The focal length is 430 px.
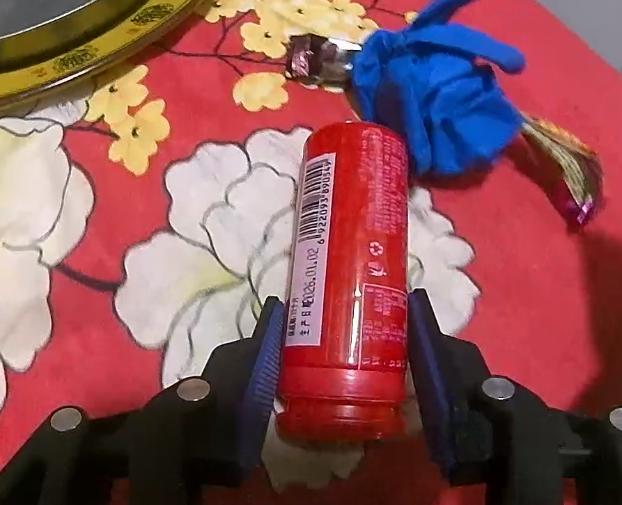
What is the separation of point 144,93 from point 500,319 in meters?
0.151

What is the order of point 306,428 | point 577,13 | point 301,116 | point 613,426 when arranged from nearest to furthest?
point 613,426 < point 306,428 < point 301,116 < point 577,13

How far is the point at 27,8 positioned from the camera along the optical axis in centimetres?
14.9

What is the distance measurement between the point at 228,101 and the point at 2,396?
127 millimetres

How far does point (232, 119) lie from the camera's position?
14.8 cm

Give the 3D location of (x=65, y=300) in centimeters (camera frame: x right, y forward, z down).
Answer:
(-7.1, 10.9, 1.5)

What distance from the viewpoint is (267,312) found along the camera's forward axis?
111 millimetres

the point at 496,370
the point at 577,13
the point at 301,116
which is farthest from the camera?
the point at 577,13

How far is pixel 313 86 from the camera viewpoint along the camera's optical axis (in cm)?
16.3

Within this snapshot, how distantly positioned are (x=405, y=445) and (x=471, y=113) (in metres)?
0.112

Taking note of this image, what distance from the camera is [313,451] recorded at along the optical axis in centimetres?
10.8

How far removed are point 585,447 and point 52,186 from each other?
0.516ft

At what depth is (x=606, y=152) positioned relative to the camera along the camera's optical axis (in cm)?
19.0

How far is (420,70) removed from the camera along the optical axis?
13.3cm

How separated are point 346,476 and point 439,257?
0.079m

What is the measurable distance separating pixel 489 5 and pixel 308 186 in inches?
7.54

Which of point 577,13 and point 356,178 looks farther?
point 577,13

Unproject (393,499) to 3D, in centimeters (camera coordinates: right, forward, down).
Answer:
(2.2, 10.7, 7.2)

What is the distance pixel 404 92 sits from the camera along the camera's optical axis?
0.430 ft

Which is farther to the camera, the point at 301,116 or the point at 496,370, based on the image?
the point at 301,116

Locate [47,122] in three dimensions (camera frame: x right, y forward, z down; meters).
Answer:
(-0.094, 0.126, -0.043)

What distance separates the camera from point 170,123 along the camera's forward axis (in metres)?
0.140

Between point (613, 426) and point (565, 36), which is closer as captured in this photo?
point (613, 426)
